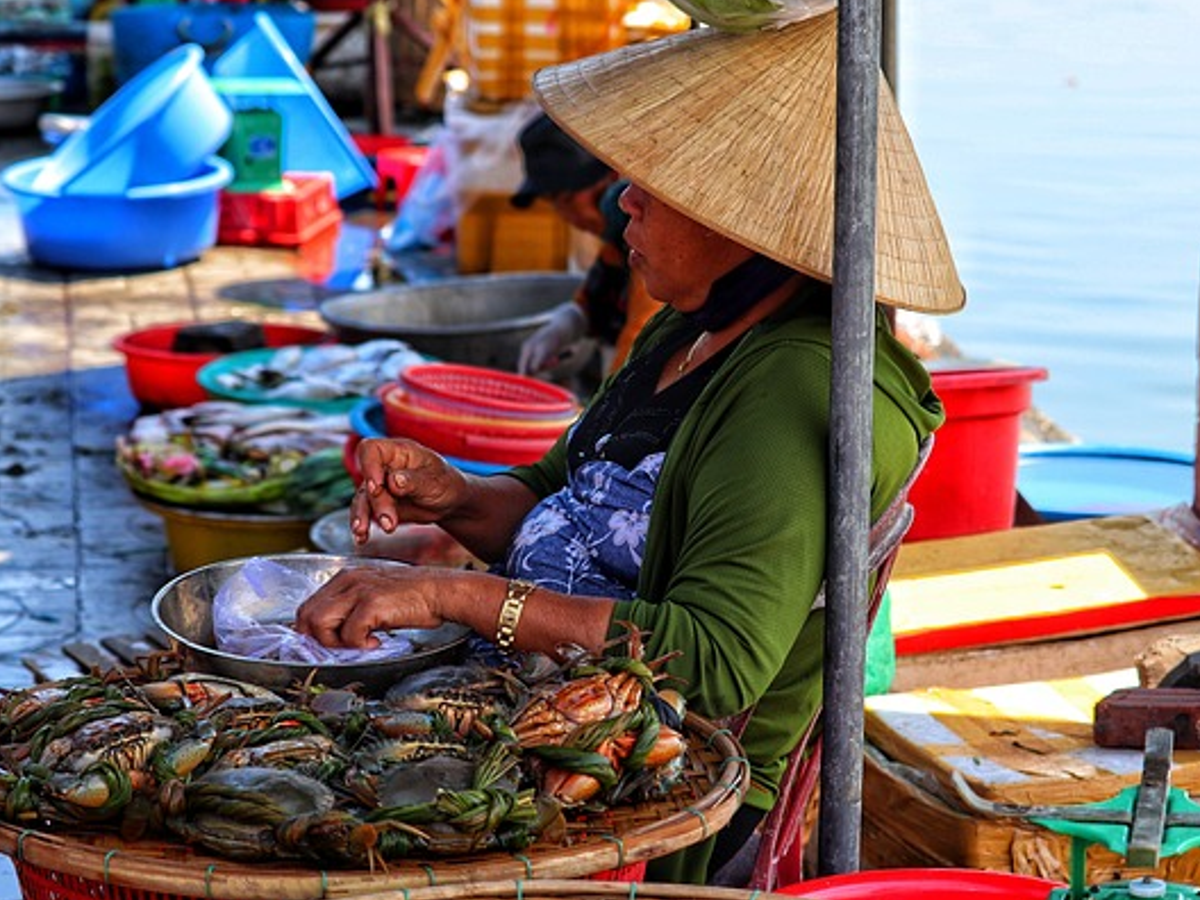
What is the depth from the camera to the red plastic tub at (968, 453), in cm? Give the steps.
Edges: (990, 365), (962, 536)
Actual size across the view ≈ 34.6 cm
Apparent size = sqrt((990 - 962)^2 + (536 - 365)^2) = 173 px
Focal length ≈ 2010 px
Distance from the camera = focal length * actual size / apparent size = 2010 * 34.6 / 173 = 402.0 cm
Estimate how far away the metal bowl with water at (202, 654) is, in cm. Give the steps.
Edges: (151, 618), (466, 630)
Actual size across the view ≈ 36.5 cm
Apparent size = sqrt((466 - 151)^2 + (630 - 618)^2) = 315 px
Distance from the camera = focal length * actual size / apparent size = 2010 * 36.5 / 315 = 232.9 cm
